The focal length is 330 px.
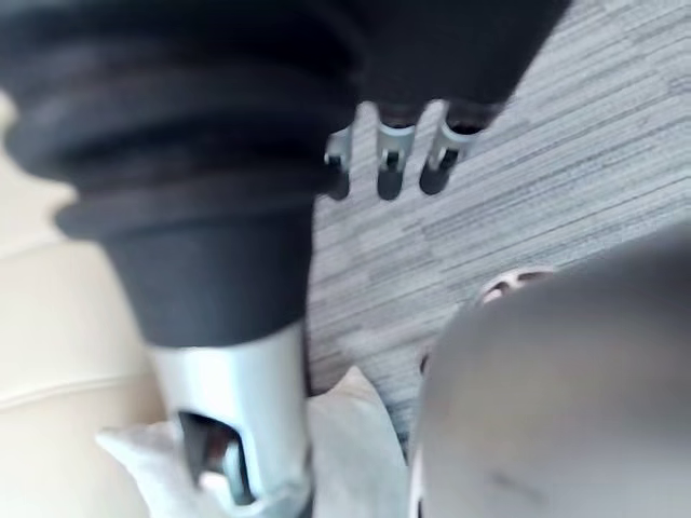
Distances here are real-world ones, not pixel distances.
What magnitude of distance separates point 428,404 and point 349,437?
1.505ft

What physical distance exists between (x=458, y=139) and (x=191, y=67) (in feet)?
0.346

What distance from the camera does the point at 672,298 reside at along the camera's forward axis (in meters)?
0.054

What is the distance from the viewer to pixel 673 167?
530 mm

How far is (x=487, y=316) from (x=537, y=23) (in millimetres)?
60

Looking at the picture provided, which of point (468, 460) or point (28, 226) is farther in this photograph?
point (28, 226)

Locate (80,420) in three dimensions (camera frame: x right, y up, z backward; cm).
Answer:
(-28.5, -16.6, -35.9)

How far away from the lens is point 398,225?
26.75 inches

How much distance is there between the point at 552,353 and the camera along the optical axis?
0.067m

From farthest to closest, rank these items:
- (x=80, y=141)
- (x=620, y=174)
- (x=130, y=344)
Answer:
(x=620, y=174) > (x=130, y=344) > (x=80, y=141)

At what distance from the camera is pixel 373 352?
0.619 m

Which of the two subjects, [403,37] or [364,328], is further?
[364,328]

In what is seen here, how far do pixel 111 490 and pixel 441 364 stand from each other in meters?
0.428

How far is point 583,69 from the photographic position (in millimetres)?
635

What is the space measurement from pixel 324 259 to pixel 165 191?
665mm

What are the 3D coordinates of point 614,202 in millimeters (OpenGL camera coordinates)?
(472, 118, -548)

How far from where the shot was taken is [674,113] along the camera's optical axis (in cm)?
55.2

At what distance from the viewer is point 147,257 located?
6.0 cm

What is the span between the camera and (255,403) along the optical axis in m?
0.063

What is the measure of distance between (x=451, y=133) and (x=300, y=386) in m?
0.104

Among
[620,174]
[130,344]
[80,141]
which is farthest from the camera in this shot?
[620,174]

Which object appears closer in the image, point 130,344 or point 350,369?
point 130,344

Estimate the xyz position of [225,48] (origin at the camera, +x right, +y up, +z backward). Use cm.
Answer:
(-1.6, 3.3, -4.8)
